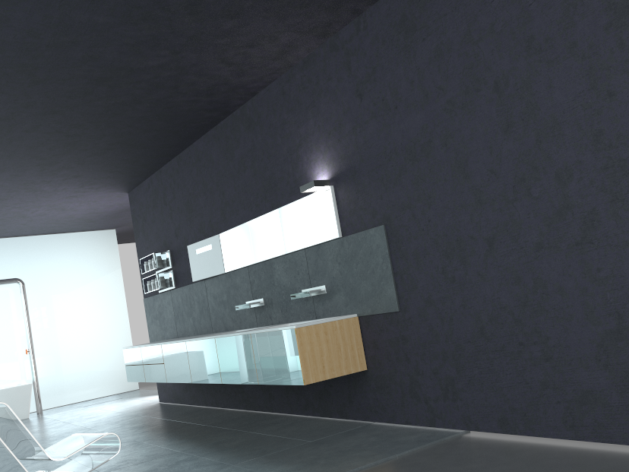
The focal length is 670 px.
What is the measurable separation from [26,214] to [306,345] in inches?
332

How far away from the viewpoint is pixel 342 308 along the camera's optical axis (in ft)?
22.4

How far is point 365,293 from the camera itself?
649 centimetres

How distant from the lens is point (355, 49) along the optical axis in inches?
249

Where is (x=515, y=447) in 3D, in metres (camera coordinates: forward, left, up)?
(4.81, -1.46, -1.53)

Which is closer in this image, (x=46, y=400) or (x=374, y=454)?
(x=374, y=454)

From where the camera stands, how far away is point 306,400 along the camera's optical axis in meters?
7.64

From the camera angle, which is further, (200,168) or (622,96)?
(200,168)

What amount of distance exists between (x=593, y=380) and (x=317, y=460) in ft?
7.41

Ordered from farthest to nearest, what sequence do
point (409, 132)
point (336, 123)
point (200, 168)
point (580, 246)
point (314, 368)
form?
point (200, 168)
point (336, 123)
point (314, 368)
point (409, 132)
point (580, 246)

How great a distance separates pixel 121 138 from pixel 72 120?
1.07m

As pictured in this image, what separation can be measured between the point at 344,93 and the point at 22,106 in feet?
11.1

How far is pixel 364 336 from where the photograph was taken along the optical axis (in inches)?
260

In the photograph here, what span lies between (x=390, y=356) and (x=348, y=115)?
233 cm

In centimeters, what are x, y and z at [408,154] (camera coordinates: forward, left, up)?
(583, -81, 70)

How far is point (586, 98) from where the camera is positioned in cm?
433

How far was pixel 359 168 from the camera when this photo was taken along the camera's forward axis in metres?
6.43

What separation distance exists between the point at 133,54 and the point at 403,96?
252cm

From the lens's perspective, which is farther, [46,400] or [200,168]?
[46,400]

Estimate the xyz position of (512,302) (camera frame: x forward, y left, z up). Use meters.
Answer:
(4.98, -1.48, -0.49)

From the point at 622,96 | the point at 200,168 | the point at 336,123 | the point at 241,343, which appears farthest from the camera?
the point at 200,168

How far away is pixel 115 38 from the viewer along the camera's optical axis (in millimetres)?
5905

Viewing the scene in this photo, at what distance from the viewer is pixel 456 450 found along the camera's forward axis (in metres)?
5.02
